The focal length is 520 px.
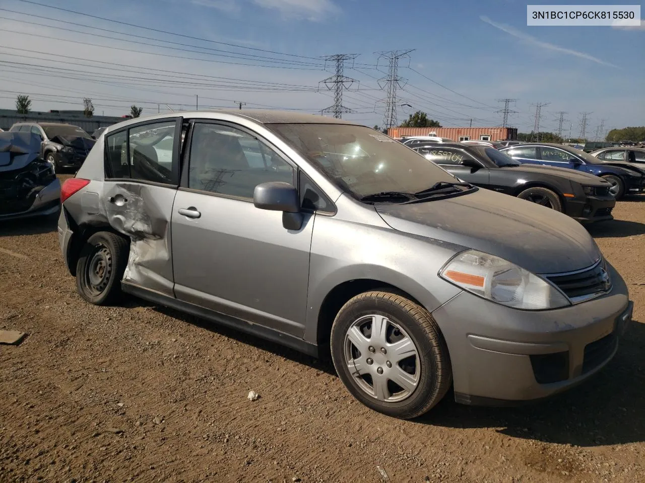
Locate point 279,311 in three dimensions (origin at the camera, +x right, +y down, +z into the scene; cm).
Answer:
(-28, 45, 332)

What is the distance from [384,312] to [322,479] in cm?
90

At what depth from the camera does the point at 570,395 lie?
10.6ft

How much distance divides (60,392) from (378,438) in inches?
77.3

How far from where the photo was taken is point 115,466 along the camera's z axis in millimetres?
2494

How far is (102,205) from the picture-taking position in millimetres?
4414

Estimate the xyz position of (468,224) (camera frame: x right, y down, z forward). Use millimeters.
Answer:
(843, -100, 2971)

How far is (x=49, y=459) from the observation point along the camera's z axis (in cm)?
253

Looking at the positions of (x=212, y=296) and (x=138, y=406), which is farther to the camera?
(x=212, y=296)

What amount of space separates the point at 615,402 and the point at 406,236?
1698mm

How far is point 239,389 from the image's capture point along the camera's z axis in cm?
328

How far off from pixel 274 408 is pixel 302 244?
3.25ft

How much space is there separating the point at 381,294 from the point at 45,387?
7.17ft

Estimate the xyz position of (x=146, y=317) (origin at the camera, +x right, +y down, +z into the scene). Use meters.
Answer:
(-1.52, 0.66, 4.45)

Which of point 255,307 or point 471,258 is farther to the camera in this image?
point 255,307

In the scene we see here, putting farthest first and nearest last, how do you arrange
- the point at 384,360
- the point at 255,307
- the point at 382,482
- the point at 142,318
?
the point at 142,318, the point at 255,307, the point at 384,360, the point at 382,482

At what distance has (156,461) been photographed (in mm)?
2541

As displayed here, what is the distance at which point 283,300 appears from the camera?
10.8 ft

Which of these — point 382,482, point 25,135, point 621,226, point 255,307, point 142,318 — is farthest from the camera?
point 621,226

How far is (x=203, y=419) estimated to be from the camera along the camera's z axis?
2.91 m

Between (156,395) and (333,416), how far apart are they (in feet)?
3.61

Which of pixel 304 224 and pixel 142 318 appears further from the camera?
pixel 142 318

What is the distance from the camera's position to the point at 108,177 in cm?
446
